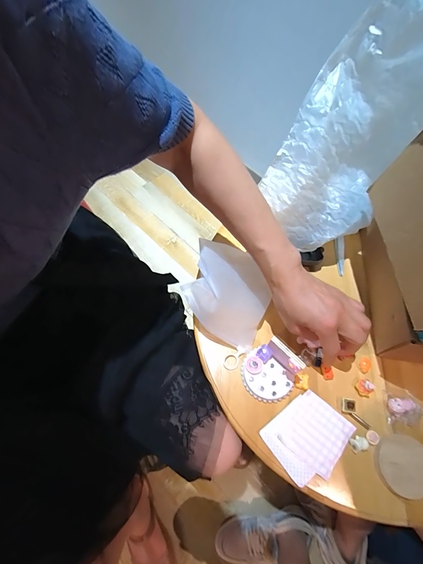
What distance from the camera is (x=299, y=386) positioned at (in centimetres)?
37.9

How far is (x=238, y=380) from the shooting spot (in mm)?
388

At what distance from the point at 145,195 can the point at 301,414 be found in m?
1.126

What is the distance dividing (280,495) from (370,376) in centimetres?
55.8

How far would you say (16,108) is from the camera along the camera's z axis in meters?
0.185

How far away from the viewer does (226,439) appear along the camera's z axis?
0.369 m

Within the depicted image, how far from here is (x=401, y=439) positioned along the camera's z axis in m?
0.340

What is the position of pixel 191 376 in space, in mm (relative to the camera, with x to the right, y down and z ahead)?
(-28, 135, 391)

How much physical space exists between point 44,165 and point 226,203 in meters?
0.181

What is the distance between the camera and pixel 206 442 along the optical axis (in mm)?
359

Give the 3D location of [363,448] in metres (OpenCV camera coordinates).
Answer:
(0.200, 0.219, 0.340)

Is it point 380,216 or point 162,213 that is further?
point 162,213

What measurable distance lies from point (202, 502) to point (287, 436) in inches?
21.67

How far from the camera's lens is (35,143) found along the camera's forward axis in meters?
0.206

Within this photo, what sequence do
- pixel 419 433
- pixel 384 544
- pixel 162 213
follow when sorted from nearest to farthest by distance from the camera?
pixel 419 433, pixel 384 544, pixel 162 213

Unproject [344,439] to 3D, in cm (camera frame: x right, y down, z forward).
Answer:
(17.7, 20.9, 34.6)

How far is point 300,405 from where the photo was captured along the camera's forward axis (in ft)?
1.199

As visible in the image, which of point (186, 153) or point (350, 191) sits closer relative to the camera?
point (186, 153)

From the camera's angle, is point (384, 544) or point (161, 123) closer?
point (161, 123)

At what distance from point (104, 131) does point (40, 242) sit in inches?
4.29

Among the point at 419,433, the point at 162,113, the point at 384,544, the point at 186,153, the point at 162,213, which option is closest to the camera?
the point at 162,113

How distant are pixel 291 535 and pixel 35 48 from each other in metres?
0.869

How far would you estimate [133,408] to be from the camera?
0.381 meters
